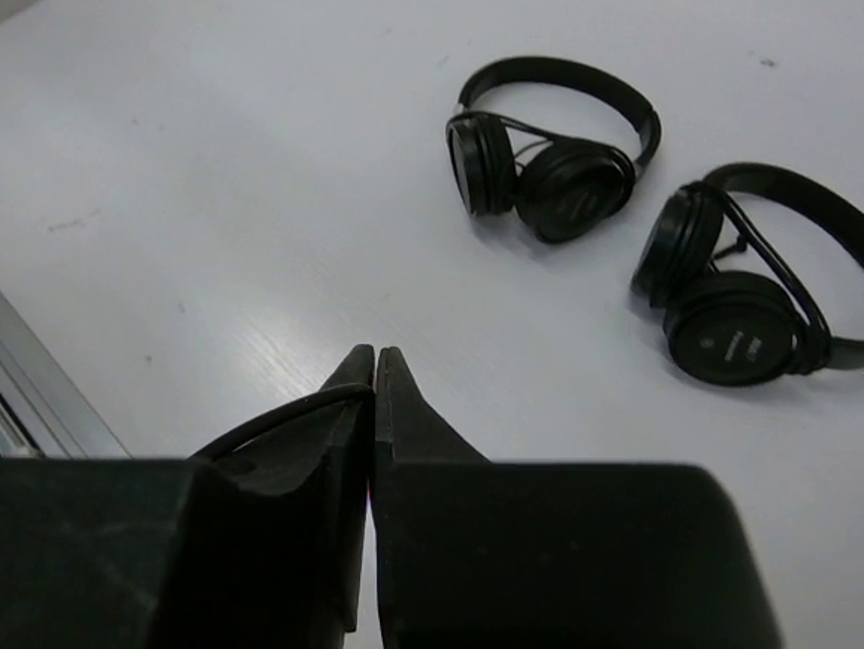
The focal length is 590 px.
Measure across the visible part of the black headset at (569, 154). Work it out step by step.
Physical size ~ 13.1 cm
Endpoints: (456, 112), (635, 179)
Apparent size = sqrt((635 - 456)**2 + (179 - 112)**2) = 191 px
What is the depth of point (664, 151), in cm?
44.2
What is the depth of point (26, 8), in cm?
57.6
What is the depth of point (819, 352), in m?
0.315
